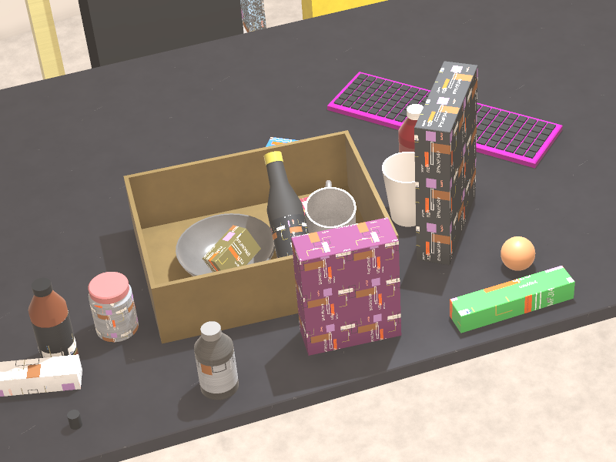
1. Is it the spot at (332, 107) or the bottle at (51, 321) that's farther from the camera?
the spot at (332, 107)
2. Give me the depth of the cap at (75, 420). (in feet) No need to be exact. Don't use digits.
seven feet
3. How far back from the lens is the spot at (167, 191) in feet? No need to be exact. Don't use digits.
eight feet
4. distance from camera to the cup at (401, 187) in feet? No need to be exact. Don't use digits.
seven feet
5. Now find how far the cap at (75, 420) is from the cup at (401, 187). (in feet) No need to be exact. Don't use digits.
two feet
